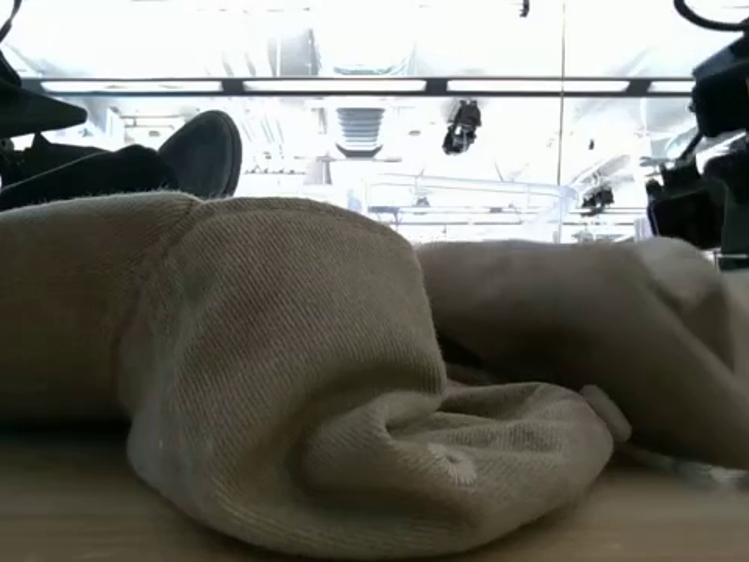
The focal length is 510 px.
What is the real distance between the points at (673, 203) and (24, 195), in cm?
49.2
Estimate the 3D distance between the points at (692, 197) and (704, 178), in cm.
1.4
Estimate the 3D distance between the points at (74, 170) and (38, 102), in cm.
6.1
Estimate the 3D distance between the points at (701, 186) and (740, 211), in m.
0.08
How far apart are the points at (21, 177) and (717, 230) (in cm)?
52.6
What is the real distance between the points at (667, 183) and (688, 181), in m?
0.01
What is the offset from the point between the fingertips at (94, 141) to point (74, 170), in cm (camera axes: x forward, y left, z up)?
1.6, 2.5, -2.0
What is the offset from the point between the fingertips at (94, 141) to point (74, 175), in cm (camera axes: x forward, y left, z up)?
1.9, 2.6, -2.3
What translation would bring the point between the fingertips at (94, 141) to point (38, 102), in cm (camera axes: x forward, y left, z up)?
-3.1, 2.5, 2.0
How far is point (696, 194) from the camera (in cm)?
34.0
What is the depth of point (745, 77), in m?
0.28
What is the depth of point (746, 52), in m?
0.34
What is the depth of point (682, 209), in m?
0.35
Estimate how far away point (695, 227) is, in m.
0.35
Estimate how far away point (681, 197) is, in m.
0.34
